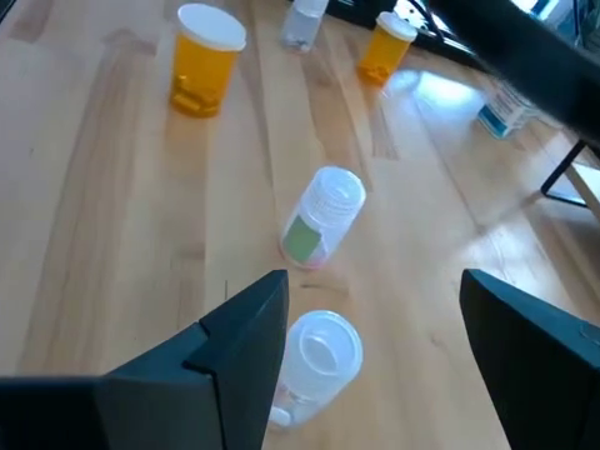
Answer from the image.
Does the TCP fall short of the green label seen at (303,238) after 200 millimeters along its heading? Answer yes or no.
No.
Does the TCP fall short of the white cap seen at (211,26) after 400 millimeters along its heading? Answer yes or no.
No.
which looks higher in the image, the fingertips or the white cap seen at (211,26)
The white cap seen at (211,26).
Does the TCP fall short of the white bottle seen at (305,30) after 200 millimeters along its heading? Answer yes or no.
Yes.
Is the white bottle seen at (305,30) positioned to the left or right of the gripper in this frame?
left
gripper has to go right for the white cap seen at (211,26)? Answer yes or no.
No.
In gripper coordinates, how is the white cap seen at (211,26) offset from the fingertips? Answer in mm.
left 106 / up 87 / forward 212
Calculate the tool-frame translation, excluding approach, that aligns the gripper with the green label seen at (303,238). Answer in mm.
left 39 / down 36
